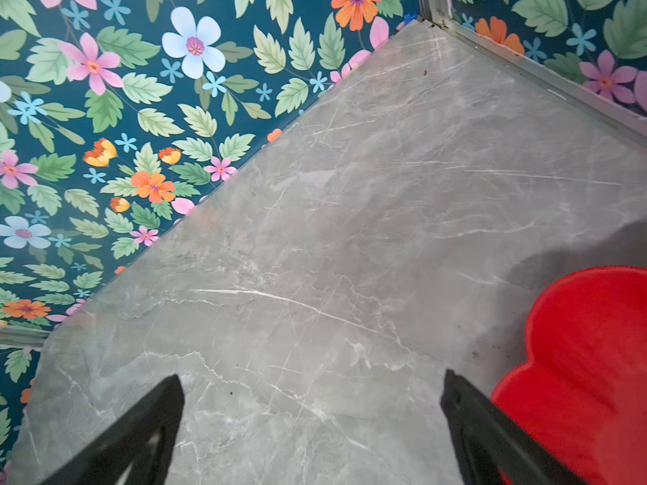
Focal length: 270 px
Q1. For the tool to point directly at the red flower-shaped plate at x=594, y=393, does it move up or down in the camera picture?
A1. Down

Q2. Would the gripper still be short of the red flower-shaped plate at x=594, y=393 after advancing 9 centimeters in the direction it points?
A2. No

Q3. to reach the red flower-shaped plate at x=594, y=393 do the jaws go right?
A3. Yes

